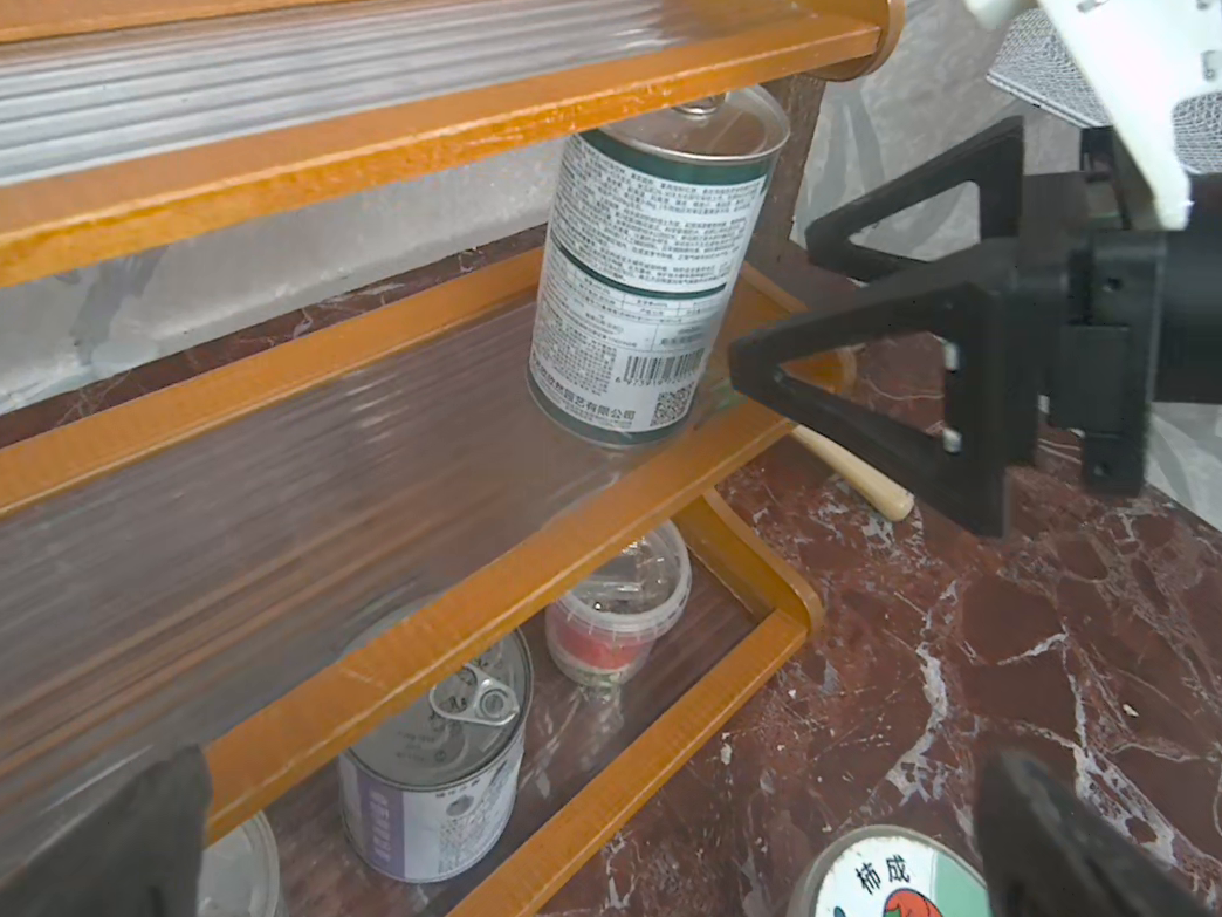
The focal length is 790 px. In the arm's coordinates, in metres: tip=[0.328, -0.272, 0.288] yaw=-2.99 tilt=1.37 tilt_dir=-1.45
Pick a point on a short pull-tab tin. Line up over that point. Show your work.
Short pull-tab tin: pixel (438, 786)
Going straight down, the gripper lands: below the picture
Gap right in the picture ≈ -0.020 m
Gap up in the picture ≈ 0.079 m
Picture right, in the arm's axes = (cos(yaw), sin(yaw)) = (cos(-2.99), sin(-2.99)) = (-0.989, -0.151)
Picture up, in the arm's axes = (-sin(yaw), cos(yaw)) = (0.151, -0.989)
Move = gap right × picture right + gap up × picture up = -0.020 × (-0.989, -0.151) + 0.079 × (0.151, -0.989) = (0.032, -0.075) m
New position = tip + move = (0.328, -0.272) + (0.032, -0.075) = (0.360, -0.347) m
Length of the move = √(0.032² + (-0.075)²) = 0.082 m
Lined up before moving (within 0.02 m)? 0.082 ≥ 0.02, so no
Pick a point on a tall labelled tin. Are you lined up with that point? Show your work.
Tall labelled tin: pixel (651, 265)
Going straight down, the gripper lands: below the picture
Gap right in the picture ≈ 0.028 m
Gap up in the picture ≈ 0.176 m
Picture right, in the arm's axes = (cos(yaw), sin(yaw)) = (cos(-2.99), sin(-2.99)) = (-0.989, -0.151)
Picture up, in the arm's axes = (-sin(yaw), cos(yaw)) = (0.151, -0.989)
Move = gap right × picture right + gap up × picture up = 0.028 × (-0.989, -0.151) + 0.176 × (0.151, -0.989) = (-0.001, -0.178) m
New position = tip + move = (0.328, -0.272) + (-0.001, -0.178) = (0.327, -0.450) m
Length of the move = √((-0.001)² + (-0.178)²) = 0.178 m
Lined up (within 0.02 m)? 0.178 ≥ 0.02, so no
